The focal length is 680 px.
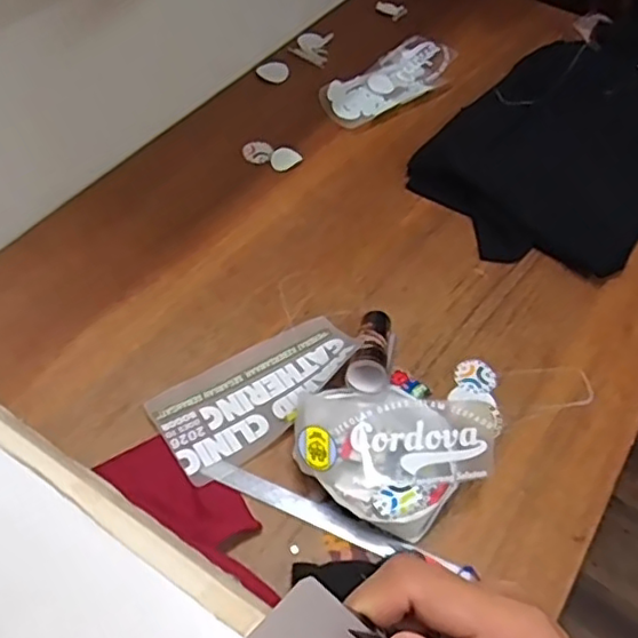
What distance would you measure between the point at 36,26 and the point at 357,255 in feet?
1.953

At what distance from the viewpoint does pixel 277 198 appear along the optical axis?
3.723 feet

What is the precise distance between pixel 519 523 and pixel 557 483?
7.6 centimetres

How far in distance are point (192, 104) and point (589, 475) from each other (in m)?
0.968

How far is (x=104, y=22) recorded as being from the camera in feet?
3.680

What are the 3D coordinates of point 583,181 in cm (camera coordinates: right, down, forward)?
(44.5, -23.1, 113.6)

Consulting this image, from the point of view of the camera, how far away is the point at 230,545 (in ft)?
2.512

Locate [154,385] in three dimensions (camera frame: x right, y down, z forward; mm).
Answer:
(-216, 88, 889)

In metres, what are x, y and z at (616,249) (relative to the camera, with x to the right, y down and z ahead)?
(0.468, -0.109, 1.062)

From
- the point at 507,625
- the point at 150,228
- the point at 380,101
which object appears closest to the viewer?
the point at 507,625

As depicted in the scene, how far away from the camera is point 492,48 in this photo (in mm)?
1403

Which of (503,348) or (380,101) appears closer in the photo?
(503,348)

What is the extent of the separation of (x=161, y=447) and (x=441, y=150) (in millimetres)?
700

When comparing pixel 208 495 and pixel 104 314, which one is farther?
pixel 104 314

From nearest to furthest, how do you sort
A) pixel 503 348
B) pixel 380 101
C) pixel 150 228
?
pixel 503 348, pixel 150 228, pixel 380 101

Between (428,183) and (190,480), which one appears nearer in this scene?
(190,480)

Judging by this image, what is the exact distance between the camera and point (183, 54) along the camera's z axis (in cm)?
127.7

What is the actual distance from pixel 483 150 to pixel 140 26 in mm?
640

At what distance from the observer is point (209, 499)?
31.25 inches

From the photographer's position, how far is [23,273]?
1015 millimetres

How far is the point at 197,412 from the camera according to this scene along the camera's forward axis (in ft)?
2.848

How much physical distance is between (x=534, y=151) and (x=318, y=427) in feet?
2.218

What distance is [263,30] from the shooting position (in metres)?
1.406
